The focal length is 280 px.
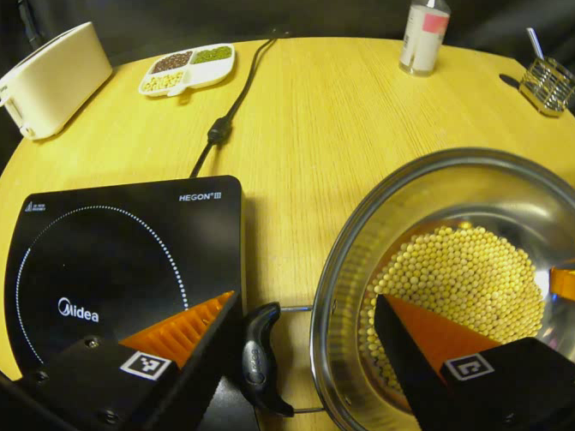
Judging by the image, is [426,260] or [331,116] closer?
[426,260]

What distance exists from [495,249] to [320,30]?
1.677ft

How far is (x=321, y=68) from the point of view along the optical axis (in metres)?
0.359

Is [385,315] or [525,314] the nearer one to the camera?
[385,315]

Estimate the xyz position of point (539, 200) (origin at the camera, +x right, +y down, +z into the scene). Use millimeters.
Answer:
(218, -6, 165)

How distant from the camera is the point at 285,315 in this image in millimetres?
197

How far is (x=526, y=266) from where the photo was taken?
176 mm

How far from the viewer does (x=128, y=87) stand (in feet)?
1.242

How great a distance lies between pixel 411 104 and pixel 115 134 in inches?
16.12

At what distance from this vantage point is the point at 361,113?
30.1 centimetres

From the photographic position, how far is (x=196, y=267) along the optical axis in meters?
0.164

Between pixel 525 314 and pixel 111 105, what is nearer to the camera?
pixel 525 314

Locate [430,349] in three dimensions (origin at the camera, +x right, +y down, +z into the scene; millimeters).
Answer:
(54, 63, 87)

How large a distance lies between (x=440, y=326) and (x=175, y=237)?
0.542 ft

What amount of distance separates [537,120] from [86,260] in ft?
2.021

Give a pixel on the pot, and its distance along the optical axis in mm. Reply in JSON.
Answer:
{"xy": [464, 216], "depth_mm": 200}

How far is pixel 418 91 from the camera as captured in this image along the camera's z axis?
0.321 metres

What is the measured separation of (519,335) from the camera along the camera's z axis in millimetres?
151
